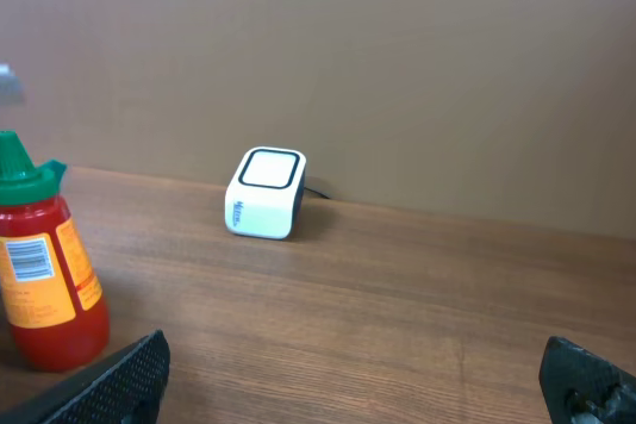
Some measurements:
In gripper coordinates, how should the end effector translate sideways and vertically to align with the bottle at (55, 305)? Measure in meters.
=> It's 0.212 meters to the left and 0.100 meters down.
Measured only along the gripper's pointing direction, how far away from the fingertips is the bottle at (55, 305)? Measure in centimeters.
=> Close to 14.5 centimeters.
